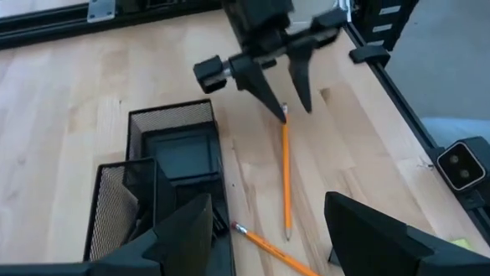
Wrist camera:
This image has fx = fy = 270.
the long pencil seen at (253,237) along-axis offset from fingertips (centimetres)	14.5
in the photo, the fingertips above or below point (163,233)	above
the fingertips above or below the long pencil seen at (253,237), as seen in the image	above
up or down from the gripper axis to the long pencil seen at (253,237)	down
